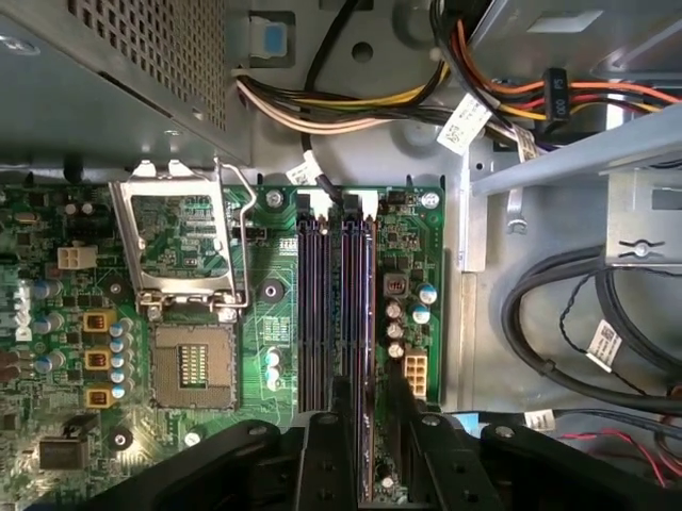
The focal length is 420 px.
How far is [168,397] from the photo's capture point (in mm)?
202

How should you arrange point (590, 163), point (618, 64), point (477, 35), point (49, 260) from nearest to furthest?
point (590, 163) → point (477, 35) → point (618, 64) → point (49, 260)

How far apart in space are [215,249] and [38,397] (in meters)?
0.116

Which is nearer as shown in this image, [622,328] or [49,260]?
[622,328]

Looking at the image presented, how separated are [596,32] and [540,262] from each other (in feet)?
0.341

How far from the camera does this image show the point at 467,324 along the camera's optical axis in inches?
8.39

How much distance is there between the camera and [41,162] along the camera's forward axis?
191 mm

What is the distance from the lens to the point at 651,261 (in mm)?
153

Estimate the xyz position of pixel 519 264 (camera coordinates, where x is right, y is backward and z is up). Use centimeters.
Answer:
(9.0, -21.2, -0.2)

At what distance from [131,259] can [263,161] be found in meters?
0.076

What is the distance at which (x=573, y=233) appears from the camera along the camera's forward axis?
209 millimetres

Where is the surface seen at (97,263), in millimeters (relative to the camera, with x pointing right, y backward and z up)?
(-117, -200, -2)

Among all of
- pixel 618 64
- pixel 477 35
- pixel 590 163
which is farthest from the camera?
pixel 618 64

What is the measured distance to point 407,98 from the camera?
191mm

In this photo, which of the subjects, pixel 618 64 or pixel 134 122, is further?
pixel 618 64

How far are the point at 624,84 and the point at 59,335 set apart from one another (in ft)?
0.921

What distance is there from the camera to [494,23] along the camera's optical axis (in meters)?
0.135

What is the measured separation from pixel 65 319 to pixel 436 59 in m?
0.209

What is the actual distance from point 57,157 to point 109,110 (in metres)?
0.096

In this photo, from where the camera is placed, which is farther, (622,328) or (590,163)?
(622,328)

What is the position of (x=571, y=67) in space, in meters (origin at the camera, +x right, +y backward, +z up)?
(0.094, -0.170, 0.078)

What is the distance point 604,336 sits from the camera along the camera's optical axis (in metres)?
0.206

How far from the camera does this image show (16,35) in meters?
0.064
